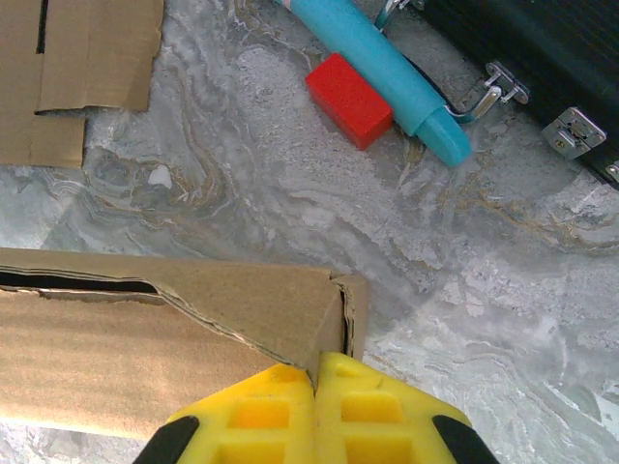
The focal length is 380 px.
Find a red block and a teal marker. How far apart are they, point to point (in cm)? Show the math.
Red block: at (348, 100), depth ≈ 25.5 cm
Teal marker: at (372, 68), depth ≈ 25.3 cm
Gap across the image ≈ 2.6 cm
Depth gap = 25.5 − 25.3 = 0.2 cm
Distance = √(gap across the image² + depth gap²) = √(2.6² + 0.2²) = 2.6 cm
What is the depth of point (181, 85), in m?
0.311
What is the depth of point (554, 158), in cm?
25.7
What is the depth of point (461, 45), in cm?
25.6
